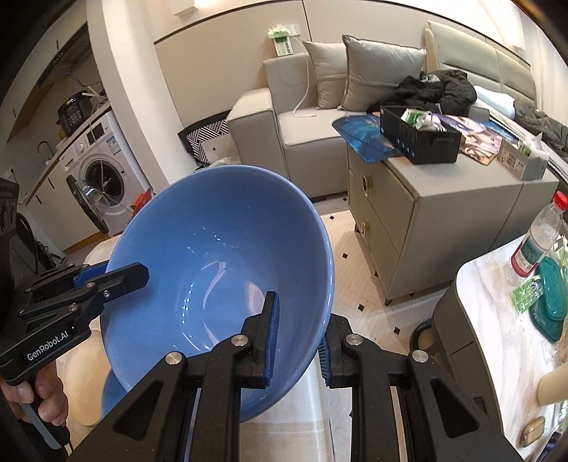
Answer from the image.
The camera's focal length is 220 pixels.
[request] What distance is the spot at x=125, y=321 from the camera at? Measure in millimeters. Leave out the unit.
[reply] 118
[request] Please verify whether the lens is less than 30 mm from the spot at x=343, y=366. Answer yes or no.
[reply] No
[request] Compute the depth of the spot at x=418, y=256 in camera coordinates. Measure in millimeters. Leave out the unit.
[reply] 425
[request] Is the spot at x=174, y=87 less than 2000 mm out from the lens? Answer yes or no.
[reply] Yes
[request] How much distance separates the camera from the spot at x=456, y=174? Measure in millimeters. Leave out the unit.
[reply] 325
